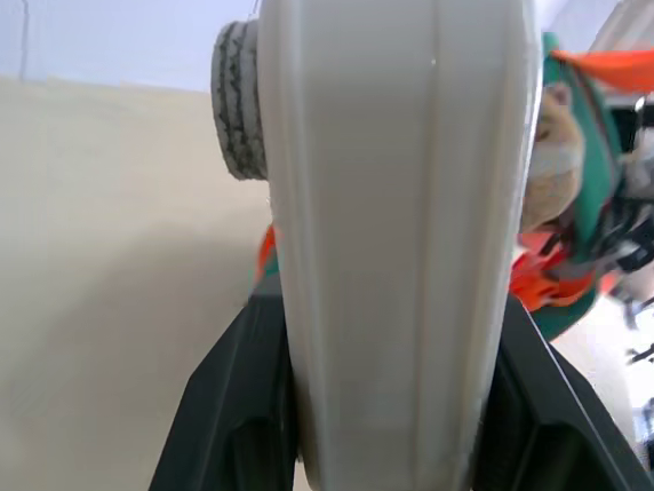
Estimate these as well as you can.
<question>What's the range from the camera to the box seen at [397, 239]? Tell me briefly.</question>
<answer>It's 5.5 centimeters away.</answer>
<question>What's the depth to the spot at pixel [364, 413]? Tell me briefly.</question>
<answer>Somewhere near 6.3 centimeters.</answer>
<question>Roughly how far is the box seen at [397, 239] from the spot at pixel [281, 380] in the actual scene? Tell me briefly.</question>
<answer>About 2.4 centimeters, straight-line.</answer>
<question>i need the depth for the spot at pixel [335, 465]
Tell me briefly.</question>
<answer>About 6.7 centimeters.</answer>
<question>Give me the range from the camera to the spot at pixel [359, 250]. Tell me briefly.</question>
<answer>Roughly 5.6 centimeters.</answer>
<question>depth of the spot at pixel [405, 277]
Tell me briefly.</question>
<answer>Somewhere near 5.6 centimeters.</answer>
<question>How far is the spot at pixel [335, 465] to the spot at pixel [250, 87]? Tell me briefly.</question>
<answer>It's about 5.6 centimeters.</answer>
